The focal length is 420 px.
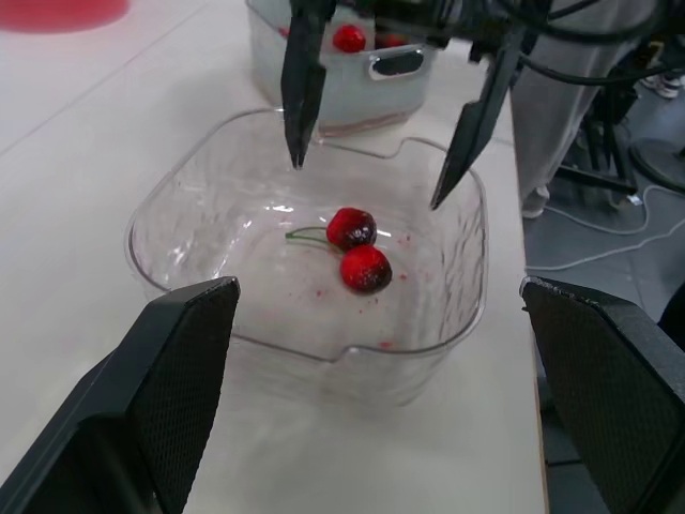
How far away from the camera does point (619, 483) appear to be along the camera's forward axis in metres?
0.066

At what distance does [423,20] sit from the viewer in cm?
18.6

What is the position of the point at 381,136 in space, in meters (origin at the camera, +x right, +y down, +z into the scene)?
(0.035, -0.112, 0.387)

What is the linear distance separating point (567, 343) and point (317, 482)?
14.9 cm

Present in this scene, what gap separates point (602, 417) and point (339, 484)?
0.492ft

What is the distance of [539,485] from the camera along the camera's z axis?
20.6 cm

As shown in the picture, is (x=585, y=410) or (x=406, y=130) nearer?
(x=585, y=410)

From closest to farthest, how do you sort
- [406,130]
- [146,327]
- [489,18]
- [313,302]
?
[146,327] → [489,18] → [313,302] → [406,130]

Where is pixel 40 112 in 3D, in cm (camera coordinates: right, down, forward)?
(-25.5, -12.2, 35.0)

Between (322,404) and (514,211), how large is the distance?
0.229 m

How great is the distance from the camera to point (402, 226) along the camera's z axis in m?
0.312

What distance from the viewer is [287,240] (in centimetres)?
28.8

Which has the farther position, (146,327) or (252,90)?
(252,90)

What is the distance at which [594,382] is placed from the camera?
0.073 metres

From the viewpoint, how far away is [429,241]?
0.305m

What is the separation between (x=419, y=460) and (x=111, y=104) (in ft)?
1.238

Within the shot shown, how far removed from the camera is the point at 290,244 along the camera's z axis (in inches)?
11.24

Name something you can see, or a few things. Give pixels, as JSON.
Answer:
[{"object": "basin", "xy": [353, 96]}]
